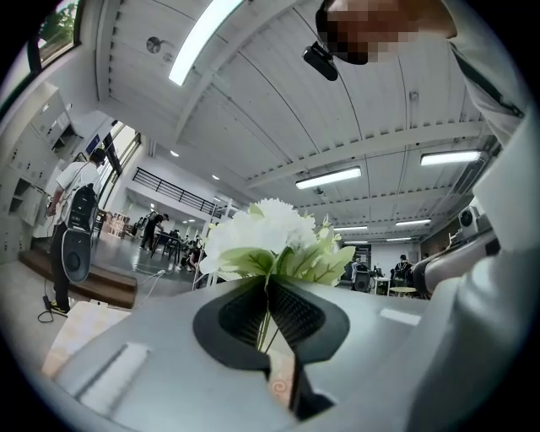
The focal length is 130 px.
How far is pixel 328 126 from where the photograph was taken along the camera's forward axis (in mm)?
1520

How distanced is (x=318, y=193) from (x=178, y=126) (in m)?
2.872

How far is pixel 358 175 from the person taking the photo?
1756 millimetres

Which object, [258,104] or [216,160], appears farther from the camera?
[216,160]

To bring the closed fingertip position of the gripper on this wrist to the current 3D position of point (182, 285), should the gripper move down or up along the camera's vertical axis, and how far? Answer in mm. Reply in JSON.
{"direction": "down", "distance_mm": 1357}

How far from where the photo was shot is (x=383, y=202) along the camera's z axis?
269.6 centimetres

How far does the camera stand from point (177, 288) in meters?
1.954

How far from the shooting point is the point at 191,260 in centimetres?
299.4

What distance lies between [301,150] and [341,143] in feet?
2.214

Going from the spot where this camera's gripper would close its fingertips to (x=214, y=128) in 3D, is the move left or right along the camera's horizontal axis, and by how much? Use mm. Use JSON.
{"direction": "left", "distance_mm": 899}

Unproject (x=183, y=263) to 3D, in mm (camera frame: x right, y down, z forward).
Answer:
(-2404, 1442, 3173)

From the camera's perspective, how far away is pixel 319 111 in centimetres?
134.8

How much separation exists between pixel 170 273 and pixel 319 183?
11.632 ft

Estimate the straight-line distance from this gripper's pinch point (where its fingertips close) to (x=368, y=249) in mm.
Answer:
6290

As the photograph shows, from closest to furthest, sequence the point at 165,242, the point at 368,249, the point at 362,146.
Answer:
the point at 362,146, the point at 165,242, the point at 368,249

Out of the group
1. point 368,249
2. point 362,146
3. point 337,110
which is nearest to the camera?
point 337,110

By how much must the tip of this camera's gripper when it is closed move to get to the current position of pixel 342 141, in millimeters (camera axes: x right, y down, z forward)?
(1187, -1195, 1558)

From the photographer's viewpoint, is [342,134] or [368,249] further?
[368,249]

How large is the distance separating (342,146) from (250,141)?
155.1 cm

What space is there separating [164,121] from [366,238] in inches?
277.78

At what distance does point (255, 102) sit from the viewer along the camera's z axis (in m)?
1.392

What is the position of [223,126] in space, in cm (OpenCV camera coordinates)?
(-72.6, -145.5, 182.8)

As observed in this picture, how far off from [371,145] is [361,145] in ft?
0.501

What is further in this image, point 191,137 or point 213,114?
point 191,137

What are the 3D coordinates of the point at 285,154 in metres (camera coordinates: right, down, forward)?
(0.350, -1.101, 2.230)

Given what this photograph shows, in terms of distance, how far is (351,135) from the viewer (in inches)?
60.01

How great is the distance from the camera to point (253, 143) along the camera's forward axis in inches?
82.03
